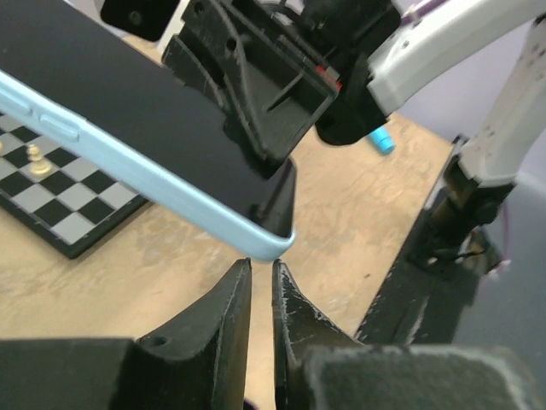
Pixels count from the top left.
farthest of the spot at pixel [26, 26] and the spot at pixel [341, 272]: the spot at pixel [341, 272]
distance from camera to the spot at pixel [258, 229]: 127 millimeters
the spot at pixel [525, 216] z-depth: 665 millimeters
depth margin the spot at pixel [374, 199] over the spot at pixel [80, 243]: 179 millimeters
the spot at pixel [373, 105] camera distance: 331 millimeters
